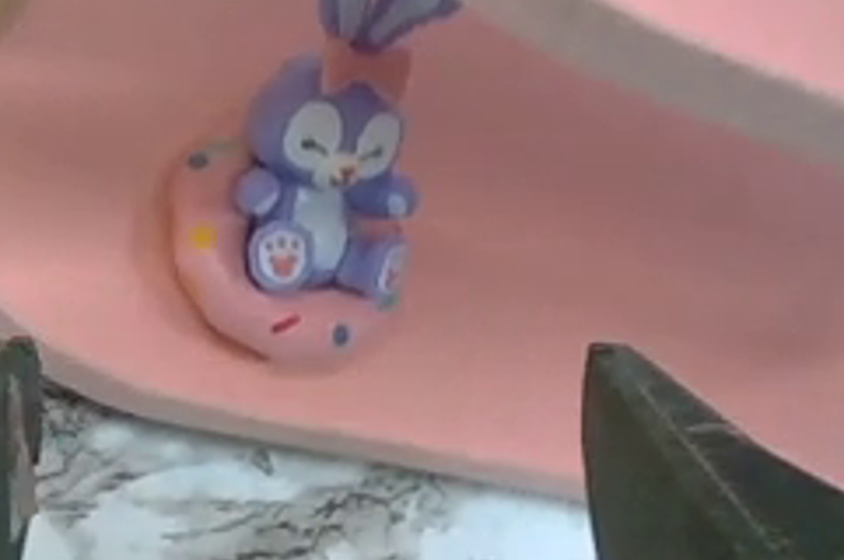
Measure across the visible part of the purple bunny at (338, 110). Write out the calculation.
Physical span ≈ 3.3 cm
Edge pixels: (260, 94), (401, 123)
Apparent span = √((401 − 260)² + (123 − 94)²) = 144 px
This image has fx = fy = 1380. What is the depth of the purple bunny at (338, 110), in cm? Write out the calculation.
Depth = focal length × physical span / apparent span = 1380 × 3.3 / 144 = 31.6 cm
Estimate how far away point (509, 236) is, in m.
0.383
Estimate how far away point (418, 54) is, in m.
0.395
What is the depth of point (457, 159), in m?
0.385
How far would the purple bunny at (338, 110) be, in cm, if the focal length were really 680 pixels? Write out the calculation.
Depth = focal length × physical span / apparent span = 680 × 3.3 / 144 = 15.6 cm
